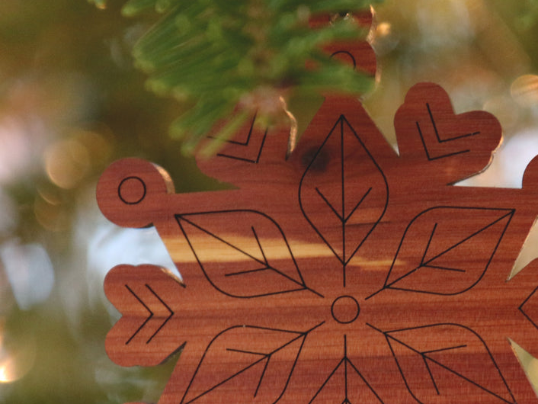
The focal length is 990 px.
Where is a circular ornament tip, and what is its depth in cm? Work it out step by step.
Pixel: (132, 191)
Edges: (100, 210), (165, 172)
Size in pixels = √((165 - 100)² + (210 - 172)²) = 75 px
Real size ≈ 1.2 cm
Depth = focal length × real size / size in pixels = 990 × 1.2 / 75 = 15.8 cm
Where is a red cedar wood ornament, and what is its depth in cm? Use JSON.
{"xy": [349, 320], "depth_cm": 15.5}
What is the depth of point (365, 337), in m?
0.155
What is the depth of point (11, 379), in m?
0.201
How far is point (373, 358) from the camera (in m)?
0.155
